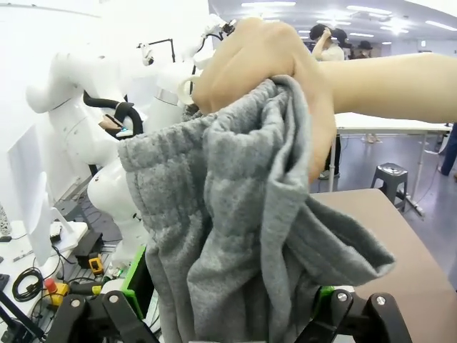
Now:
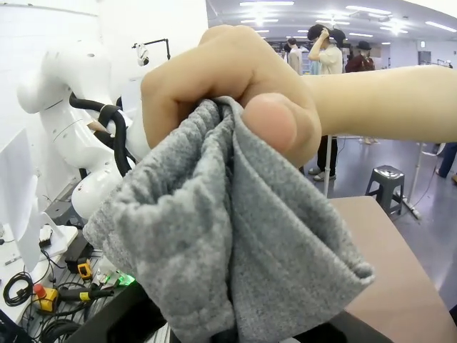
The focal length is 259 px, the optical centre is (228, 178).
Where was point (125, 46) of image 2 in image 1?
[128, 46]
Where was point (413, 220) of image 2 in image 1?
[416, 216]
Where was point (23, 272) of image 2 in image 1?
[33, 268]
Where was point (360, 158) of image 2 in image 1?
[363, 156]
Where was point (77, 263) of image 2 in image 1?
[88, 257]
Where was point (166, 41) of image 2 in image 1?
[170, 40]
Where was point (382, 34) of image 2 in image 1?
[383, 34]
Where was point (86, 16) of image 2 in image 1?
[89, 17]
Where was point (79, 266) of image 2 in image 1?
[90, 261]
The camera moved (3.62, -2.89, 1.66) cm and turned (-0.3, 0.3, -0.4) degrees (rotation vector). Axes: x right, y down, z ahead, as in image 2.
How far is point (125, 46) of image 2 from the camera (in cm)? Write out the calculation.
In image 1: (128, 46)
Lens distortion: too large to triangulate
Estimated depth ≈ 372.6 cm
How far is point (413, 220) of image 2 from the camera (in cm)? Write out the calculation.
In image 1: (416, 216)
Lens distortion: too large to triangulate
Estimated depth ≈ 197.0 cm
